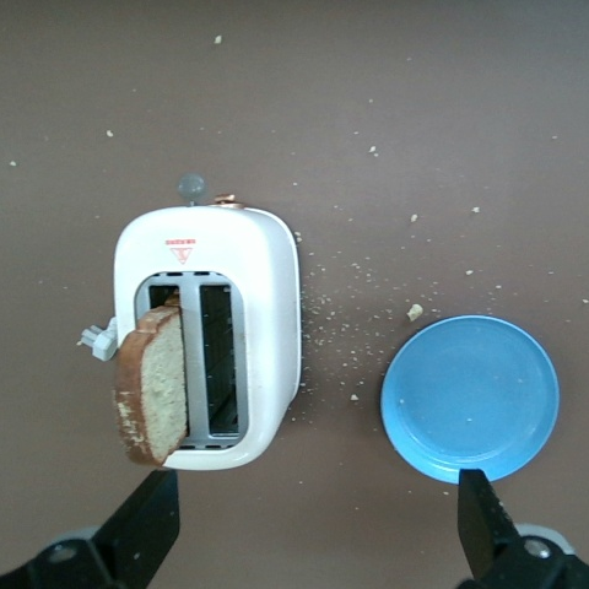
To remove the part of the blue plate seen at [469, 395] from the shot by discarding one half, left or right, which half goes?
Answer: Right.
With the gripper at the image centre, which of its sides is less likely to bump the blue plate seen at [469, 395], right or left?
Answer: Left.
